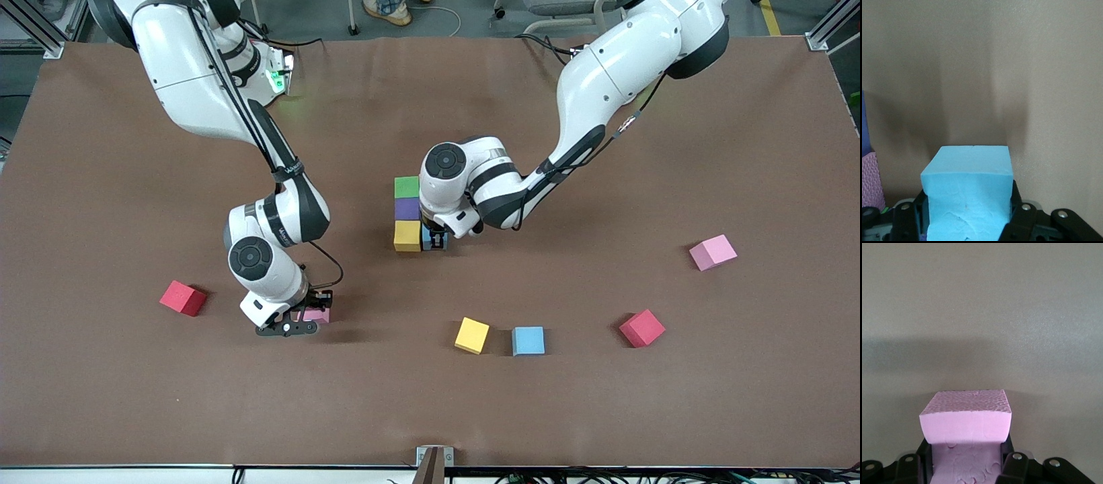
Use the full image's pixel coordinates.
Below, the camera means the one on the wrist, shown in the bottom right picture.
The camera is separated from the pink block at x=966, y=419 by 0.130 metres.
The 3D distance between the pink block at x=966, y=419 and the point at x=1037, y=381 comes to 0.085 metres.
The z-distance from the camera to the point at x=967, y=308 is 0.181 metres.
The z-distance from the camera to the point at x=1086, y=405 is 0.189 metres.
